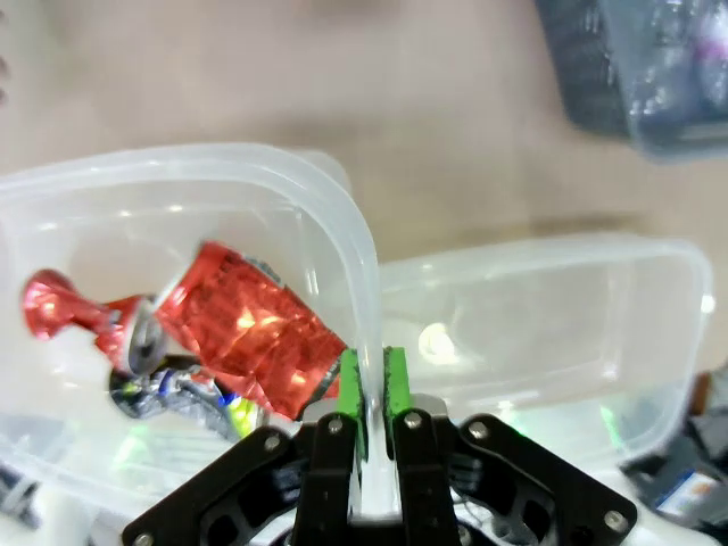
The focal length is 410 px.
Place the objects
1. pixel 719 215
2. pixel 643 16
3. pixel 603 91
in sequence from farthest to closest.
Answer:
pixel 719 215
pixel 643 16
pixel 603 91

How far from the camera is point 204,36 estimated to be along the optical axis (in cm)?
29.6

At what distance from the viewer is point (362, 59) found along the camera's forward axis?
29.9 cm

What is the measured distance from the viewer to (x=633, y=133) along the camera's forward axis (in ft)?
0.63

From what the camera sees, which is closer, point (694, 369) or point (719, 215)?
point (719, 215)

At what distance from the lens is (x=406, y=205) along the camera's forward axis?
0.34 m

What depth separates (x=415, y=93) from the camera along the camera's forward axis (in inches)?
12.08

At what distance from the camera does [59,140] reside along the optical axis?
1.105 feet

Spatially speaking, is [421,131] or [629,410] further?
[629,410]

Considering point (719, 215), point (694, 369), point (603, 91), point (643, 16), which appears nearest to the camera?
point (603, 91)

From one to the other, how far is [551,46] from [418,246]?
0.690 feet

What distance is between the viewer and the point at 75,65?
30.6 cm

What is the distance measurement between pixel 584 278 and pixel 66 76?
560 mm

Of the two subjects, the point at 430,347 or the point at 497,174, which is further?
the point at 430,347

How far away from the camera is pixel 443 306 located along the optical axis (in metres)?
0.38

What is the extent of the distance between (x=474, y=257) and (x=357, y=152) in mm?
136

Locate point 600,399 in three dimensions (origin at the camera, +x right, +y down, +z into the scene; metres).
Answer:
(0.267, 0.134, 0.404)

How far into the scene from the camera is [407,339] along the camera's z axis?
391 mm

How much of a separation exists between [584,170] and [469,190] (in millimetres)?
107

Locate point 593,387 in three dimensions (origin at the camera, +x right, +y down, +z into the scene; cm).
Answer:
(25.2, 11.6, 39.8)

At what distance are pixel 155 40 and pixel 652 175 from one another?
475mm

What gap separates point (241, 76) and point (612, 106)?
11.20 inches

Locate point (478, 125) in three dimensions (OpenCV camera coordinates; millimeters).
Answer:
(93, -127, 313)
